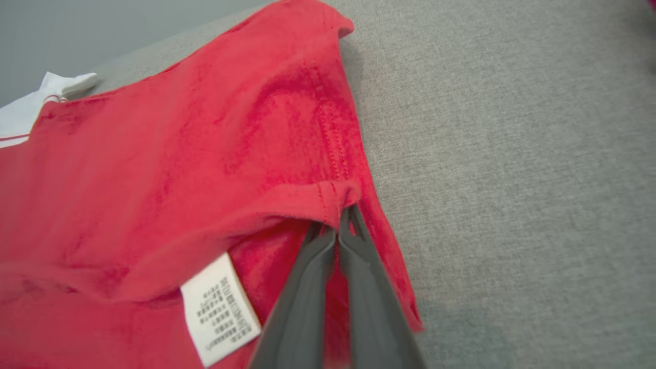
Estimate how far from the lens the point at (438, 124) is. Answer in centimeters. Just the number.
13.3

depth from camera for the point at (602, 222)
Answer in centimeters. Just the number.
9.8

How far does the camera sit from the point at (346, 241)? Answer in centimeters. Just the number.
7.8

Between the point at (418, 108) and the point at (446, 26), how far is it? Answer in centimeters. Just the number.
7.5

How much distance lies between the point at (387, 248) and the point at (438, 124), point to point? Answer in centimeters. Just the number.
7.3

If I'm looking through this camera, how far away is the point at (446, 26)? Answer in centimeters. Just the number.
16.6

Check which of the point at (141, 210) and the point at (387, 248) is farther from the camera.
point at (141, 210)

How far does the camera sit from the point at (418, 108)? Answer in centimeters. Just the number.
14.0

